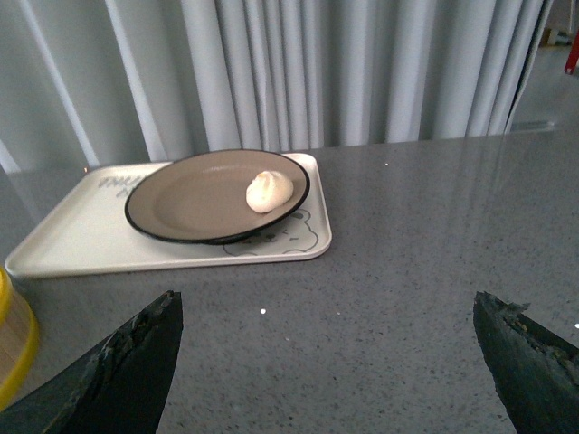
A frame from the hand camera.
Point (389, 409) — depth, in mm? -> roughly 258 mm
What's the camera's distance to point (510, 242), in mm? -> roughly 404 mm
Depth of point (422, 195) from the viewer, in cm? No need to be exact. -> roughly 51 cm
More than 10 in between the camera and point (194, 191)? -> yes
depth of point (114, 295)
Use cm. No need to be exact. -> roughly 38 cm
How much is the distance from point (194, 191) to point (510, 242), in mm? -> roughly 411 mm
